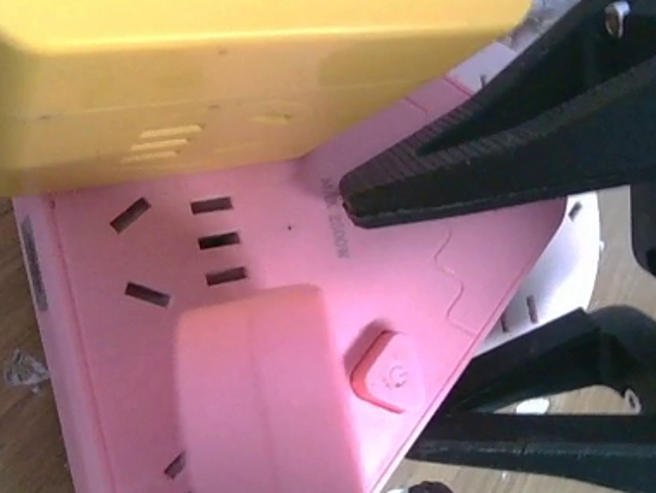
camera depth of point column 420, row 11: 7cm
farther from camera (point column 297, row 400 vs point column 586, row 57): point column 586, row 57
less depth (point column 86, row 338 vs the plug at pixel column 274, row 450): the plug at pixel column 274, row 450
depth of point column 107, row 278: 11cm
